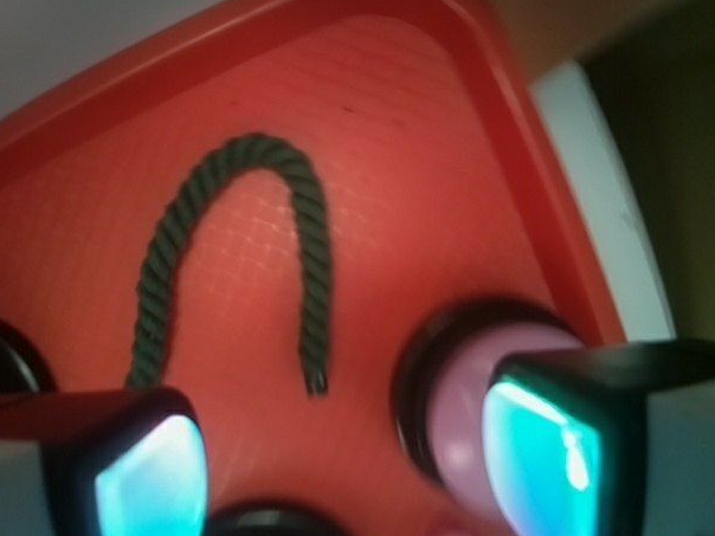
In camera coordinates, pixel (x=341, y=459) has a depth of 16.7 centimeters.
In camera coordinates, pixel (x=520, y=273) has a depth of 17.0 centimeters.
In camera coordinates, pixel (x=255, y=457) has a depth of 16.3 centimeters.
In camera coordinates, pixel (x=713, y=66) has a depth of 13.3 centimeters.
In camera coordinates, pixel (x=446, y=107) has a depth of 16.4 centimeters.
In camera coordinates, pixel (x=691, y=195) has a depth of 16.1 centimeters.
